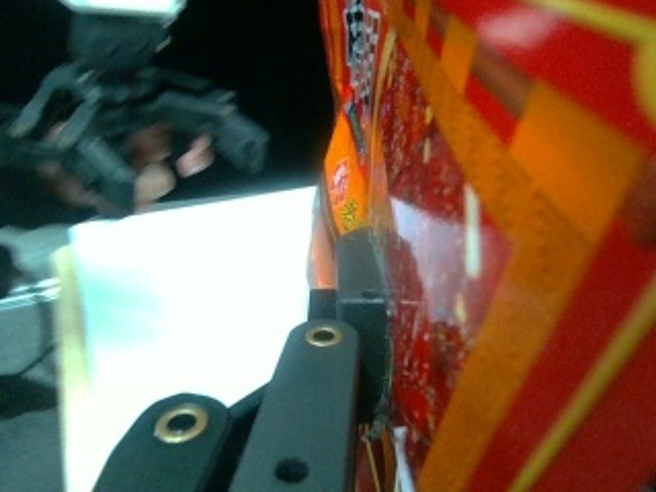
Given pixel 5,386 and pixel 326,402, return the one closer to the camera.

Pixel 326,402

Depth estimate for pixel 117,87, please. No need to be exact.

About 11 in

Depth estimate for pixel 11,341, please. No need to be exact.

About 48 in

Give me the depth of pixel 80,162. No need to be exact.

About 9 in

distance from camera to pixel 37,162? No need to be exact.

About 9 in

